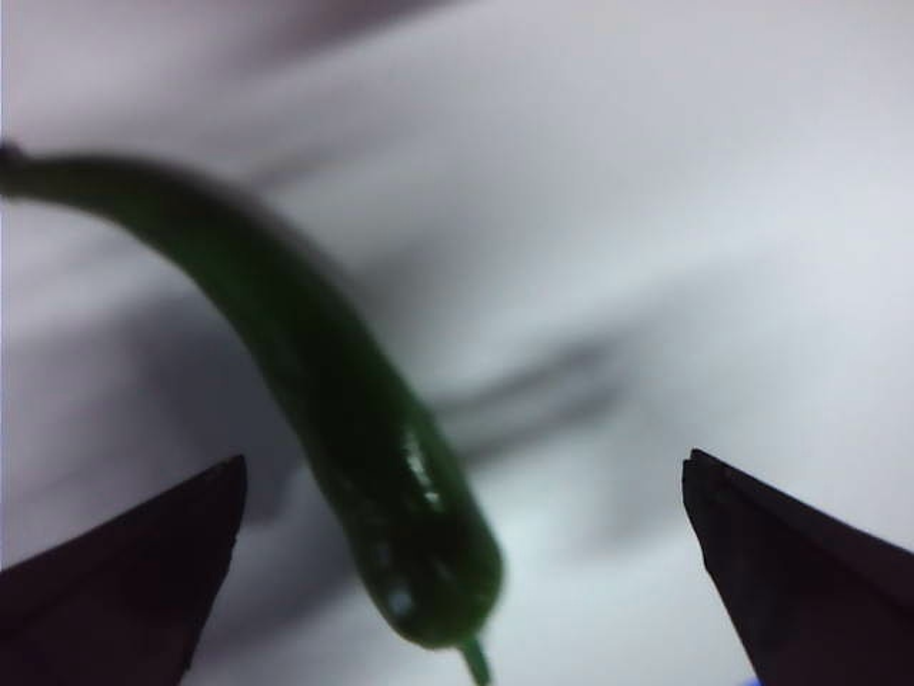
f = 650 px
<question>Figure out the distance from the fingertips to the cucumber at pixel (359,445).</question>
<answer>3.2 cm</answer>
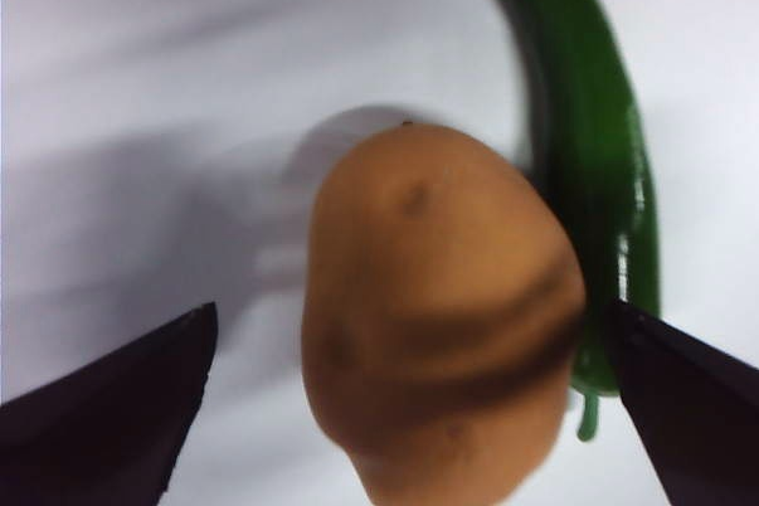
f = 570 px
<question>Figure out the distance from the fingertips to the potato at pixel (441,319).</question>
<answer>2.0 cm</answer>
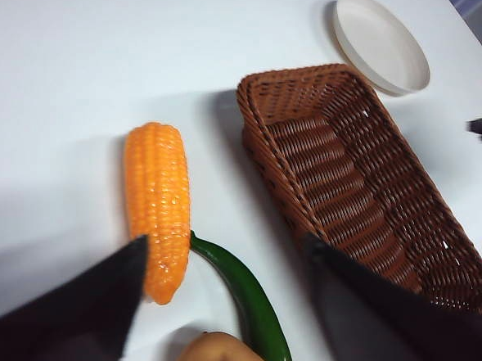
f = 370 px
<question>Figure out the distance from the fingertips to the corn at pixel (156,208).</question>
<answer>13.0 cm</answer>
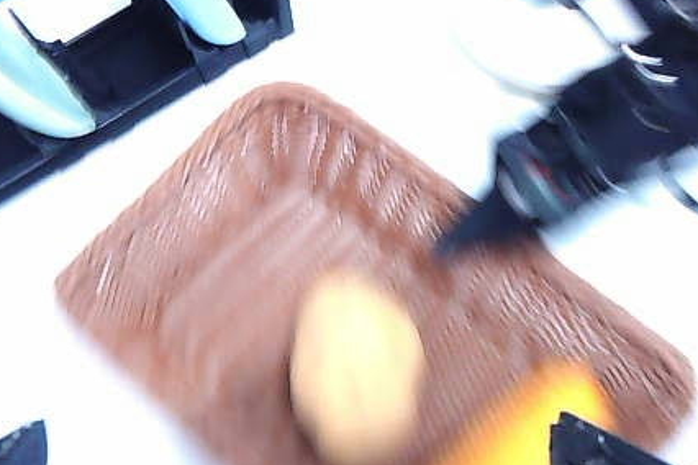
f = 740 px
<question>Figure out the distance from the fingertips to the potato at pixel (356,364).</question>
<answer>28.1 cm</answer>
